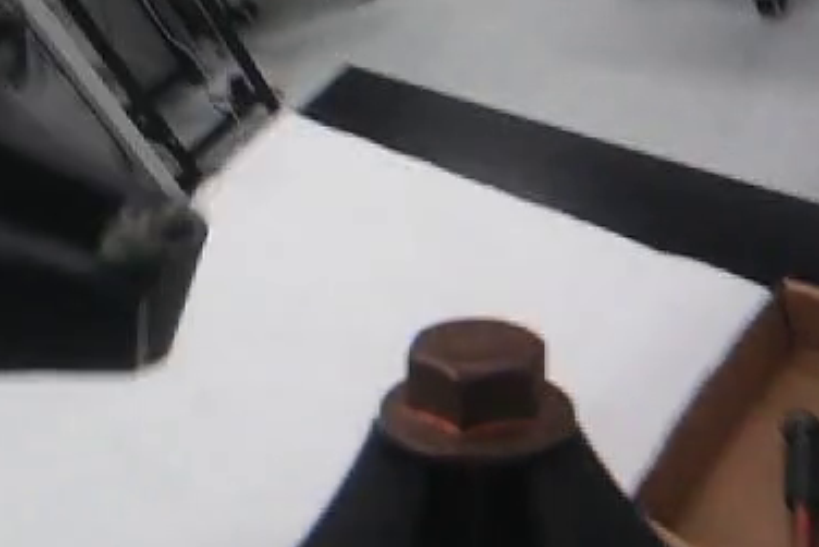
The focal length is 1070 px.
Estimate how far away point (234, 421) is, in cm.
71.8
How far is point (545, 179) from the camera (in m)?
0.78
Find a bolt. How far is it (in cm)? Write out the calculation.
Location: (478, 373)
Endpoints: (408, 375), (545, 375)
Apparent size = 545 - 408 = 137 px
Actual size ≈ 1.3 cm
Depth = focal length × actual size / apparent size = 1070 × 1.3 / 137 = 10.2 cm
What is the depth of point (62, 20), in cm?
210.5
